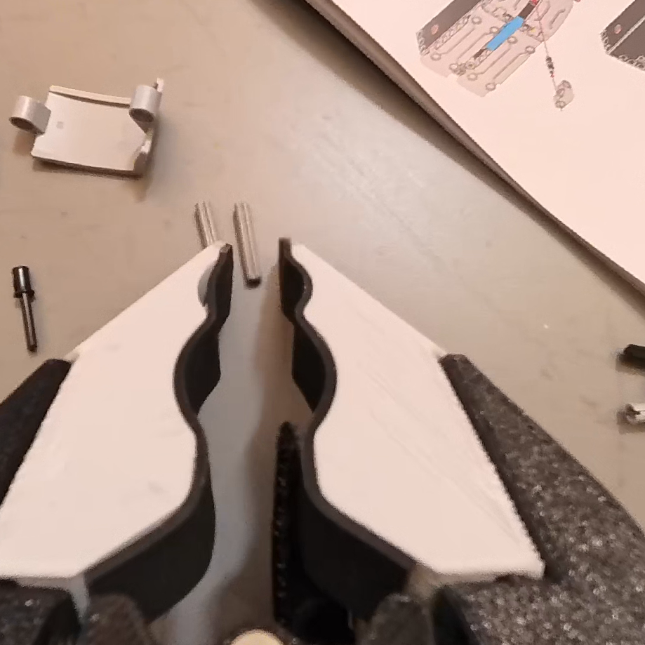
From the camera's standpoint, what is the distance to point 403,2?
0.166 m

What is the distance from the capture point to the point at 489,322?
16.0cm

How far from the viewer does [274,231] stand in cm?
16.1

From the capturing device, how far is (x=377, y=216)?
0.539 feet

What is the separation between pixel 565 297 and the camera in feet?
0.535

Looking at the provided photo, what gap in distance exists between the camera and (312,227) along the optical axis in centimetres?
16.2

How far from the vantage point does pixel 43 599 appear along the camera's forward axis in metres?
0.059
